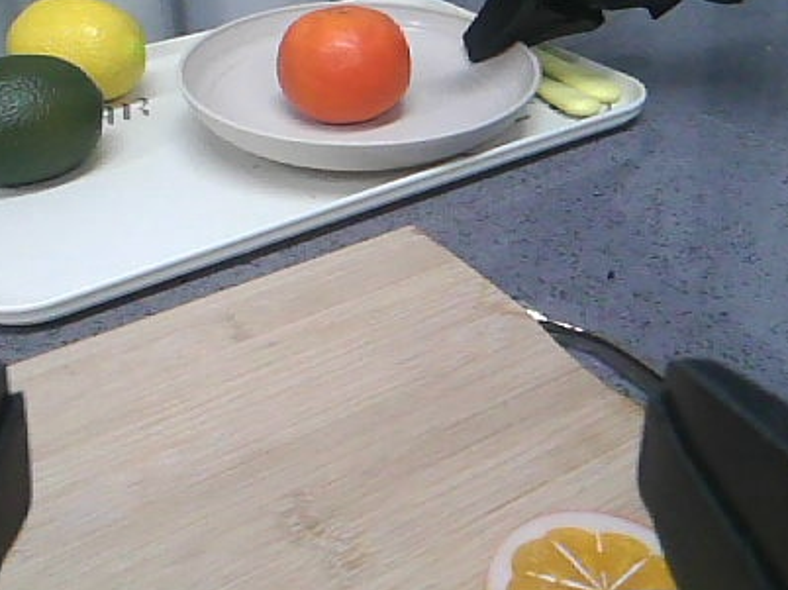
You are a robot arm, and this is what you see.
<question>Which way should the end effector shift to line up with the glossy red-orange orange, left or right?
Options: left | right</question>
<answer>right</answer>
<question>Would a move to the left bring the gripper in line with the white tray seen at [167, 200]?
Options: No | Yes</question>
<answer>Yes</answer>
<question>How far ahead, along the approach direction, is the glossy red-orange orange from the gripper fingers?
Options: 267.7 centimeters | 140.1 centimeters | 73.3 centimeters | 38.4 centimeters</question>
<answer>38.4 centimeters</answer>
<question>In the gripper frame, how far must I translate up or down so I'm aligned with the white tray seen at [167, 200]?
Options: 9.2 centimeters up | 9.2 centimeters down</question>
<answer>9.2 centimeters down</answer>
